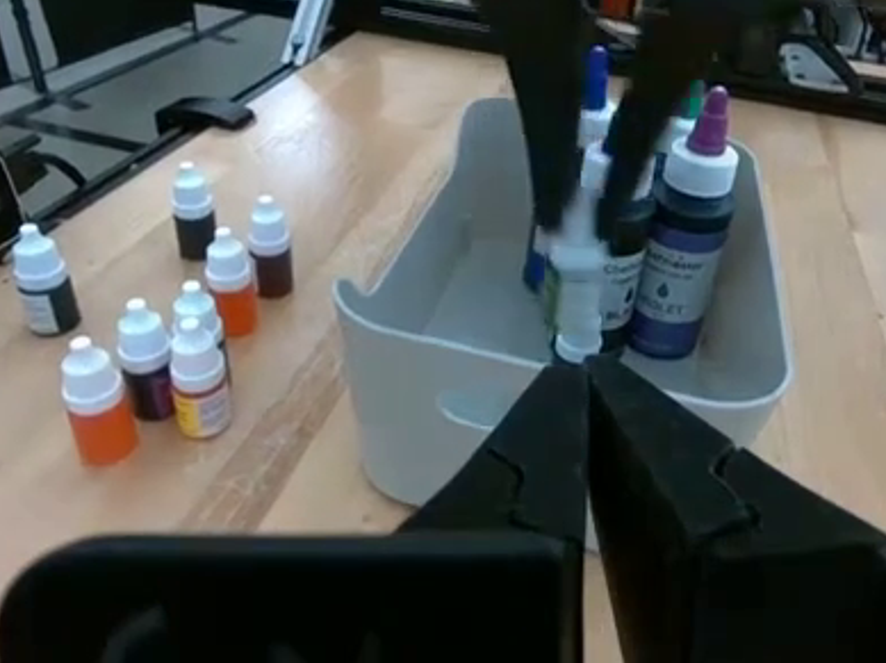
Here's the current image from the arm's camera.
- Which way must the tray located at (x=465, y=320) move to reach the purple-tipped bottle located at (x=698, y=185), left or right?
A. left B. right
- B. right
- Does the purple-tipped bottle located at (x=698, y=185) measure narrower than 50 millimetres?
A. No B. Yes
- B. Yes
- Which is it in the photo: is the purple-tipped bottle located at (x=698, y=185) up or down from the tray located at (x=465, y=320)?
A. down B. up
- B. up
